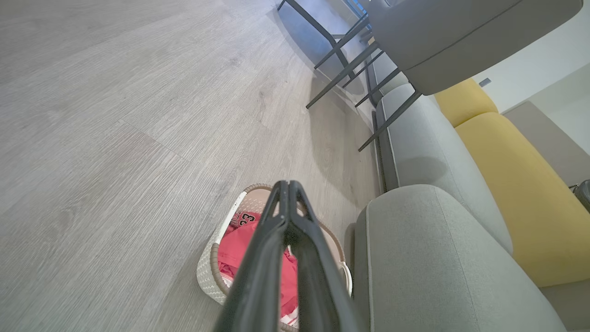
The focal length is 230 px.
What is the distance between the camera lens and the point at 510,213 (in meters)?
1.216

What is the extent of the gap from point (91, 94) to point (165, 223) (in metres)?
0.347

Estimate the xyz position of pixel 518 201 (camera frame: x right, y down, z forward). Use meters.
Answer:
(1.286, 0.256, 1.223)

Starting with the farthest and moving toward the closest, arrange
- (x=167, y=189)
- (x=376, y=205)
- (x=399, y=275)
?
(x=376, y=205) → (x=399, y=275) → (x=167, y=189)

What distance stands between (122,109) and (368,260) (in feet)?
2.473

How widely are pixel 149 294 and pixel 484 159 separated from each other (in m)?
1.964

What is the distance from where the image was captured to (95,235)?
0.380 m

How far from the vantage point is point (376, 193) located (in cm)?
111.7

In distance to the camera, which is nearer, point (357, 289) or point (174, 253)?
point (174, 253)

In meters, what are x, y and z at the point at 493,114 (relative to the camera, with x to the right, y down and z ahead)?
(1.606, -0.342, 1.740)

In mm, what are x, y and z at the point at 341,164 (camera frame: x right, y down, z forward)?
(221, 32, 1041)

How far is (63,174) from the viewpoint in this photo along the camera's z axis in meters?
0.396

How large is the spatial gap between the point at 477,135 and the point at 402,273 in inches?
65.93

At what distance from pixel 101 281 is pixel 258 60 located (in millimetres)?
971

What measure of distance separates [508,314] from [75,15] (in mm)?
1297

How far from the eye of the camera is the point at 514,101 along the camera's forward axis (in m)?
1.989

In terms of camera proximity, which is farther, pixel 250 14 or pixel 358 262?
pixel 250 14

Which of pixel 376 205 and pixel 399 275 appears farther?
pixel 376 205

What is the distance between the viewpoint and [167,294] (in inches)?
15.84

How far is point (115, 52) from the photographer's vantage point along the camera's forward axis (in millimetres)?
592

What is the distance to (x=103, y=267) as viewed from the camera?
1.195 feet

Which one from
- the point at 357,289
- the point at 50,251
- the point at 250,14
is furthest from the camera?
the point at 250,14

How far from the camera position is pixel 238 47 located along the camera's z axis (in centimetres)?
99.2
